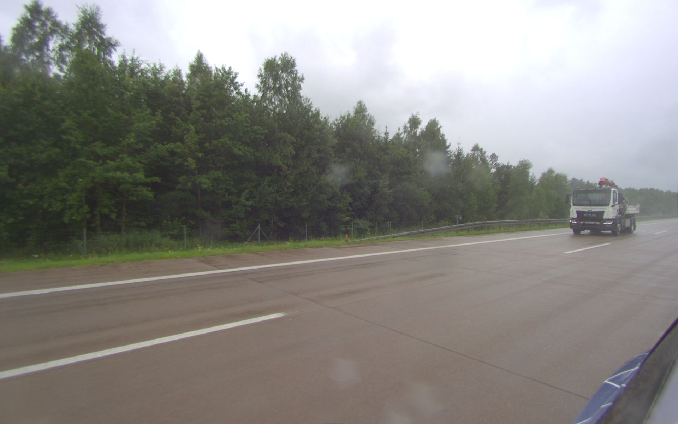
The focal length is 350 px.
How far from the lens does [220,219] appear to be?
26816mm

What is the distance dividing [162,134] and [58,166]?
30.3 ft

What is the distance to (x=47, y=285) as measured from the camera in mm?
6596

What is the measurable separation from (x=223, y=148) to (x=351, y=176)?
12.8 m

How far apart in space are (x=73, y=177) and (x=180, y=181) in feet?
20.2

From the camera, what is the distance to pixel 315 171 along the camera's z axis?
3414 cm

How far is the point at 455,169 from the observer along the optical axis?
1894 inches

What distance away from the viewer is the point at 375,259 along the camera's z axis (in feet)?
33.8

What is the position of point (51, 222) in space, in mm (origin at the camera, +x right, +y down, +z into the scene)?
(-16393, 791, 20268)

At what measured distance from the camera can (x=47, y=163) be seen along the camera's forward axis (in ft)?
74.2

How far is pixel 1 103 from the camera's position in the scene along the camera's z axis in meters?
19.4

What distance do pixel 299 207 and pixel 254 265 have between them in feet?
64.4

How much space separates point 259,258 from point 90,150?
52.4 ft

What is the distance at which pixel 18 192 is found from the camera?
2080 centimetres

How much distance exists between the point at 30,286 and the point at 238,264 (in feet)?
13.7

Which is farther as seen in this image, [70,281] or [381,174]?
[381,174]

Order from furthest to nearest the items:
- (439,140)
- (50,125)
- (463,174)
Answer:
(463,174)
(439,140)
(50,125)

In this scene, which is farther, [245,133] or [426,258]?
[245,133]

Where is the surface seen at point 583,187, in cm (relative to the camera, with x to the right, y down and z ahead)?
(1572, -127, 2209)

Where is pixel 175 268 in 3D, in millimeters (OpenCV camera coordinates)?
(-3939, 1438, 8703)

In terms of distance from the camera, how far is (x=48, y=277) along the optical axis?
7.35 m

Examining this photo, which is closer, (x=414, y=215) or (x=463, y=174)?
(x=414, y=215)

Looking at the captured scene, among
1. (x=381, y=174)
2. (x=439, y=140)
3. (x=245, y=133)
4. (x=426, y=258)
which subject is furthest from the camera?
(x=439, y=140)
